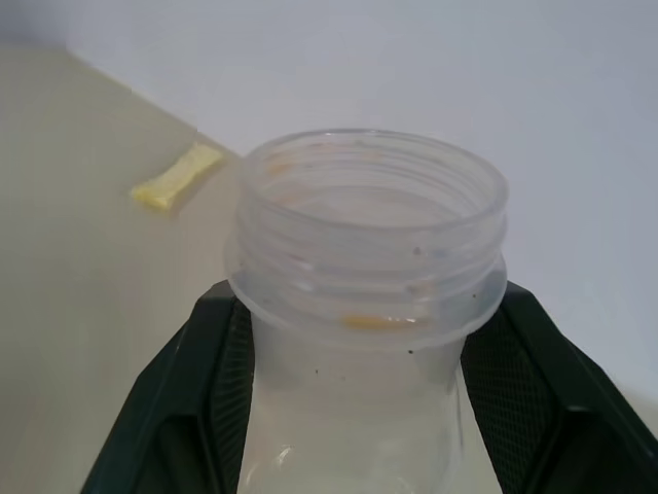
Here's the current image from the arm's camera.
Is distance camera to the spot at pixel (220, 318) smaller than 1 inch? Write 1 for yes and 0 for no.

0

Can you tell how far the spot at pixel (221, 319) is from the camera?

2.7 inches.

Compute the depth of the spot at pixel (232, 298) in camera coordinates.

2.9 inches.

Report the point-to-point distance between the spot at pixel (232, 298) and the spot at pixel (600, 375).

2.4 inches.

